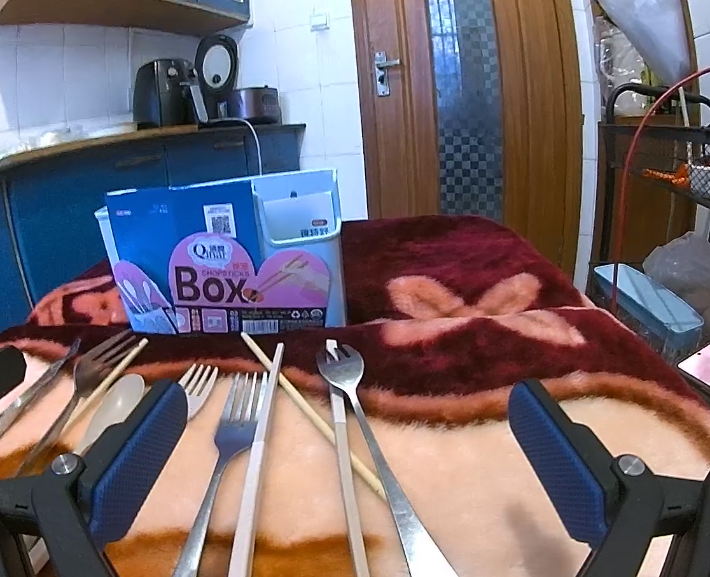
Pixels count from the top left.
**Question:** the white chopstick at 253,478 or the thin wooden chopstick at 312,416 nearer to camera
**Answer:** It's the white chopstick.

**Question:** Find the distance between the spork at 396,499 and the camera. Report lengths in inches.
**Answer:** Roughly 5.4in.

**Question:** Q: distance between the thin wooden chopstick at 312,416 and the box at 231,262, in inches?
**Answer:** It's about 4.8in.

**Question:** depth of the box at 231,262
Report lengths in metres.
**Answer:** Around 0.255m.

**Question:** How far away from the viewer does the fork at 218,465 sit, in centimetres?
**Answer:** Close to 15.9cm.

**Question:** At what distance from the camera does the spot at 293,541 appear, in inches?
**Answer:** Somewhere near 4.8in.

